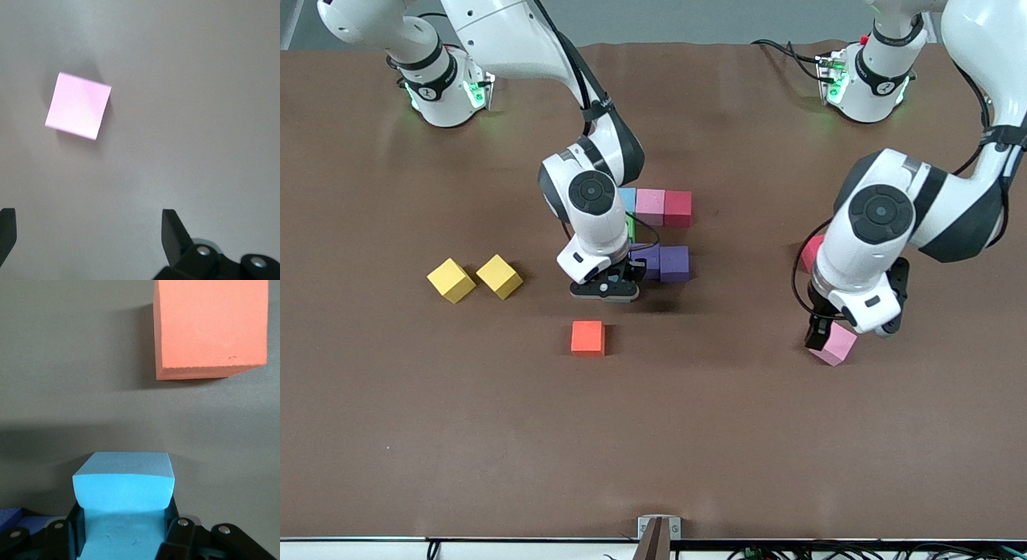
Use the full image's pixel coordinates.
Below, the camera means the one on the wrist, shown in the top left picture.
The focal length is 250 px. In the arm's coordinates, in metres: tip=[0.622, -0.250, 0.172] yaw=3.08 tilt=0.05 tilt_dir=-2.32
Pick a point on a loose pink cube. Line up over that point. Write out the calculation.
Loose pink cube: at (79, 105)
Where the gripper would land: (92, 168)
Error right in the image ≈ -0.012 m
Error up in the image ≈ 0.082 m
Image right, in the arm's axes = (cos(yaw), sin(yaw)) = (cos(3.08), sin(3.08)) = (-0.998, 0.062)
Image up, in the arm's axes = (-sin(yaw), cos(yaw)) = (-0.062, -0.998)
Move = error right × image right + error up × image up = -0.012 × (-0.998, 0.062) + 0.082 × (-0.062, -0.998) = (0.007, -0.083) m
New position = tip + move = (0.622, -0.250) + (0.007, -0.083) = (0.629, -0.333) m
Distance to move = √(0.007² + (-0.083)²) = 0.083 m
Lined up before the move (within 0.02 m)? 0.083 ≥ 0.02, so no
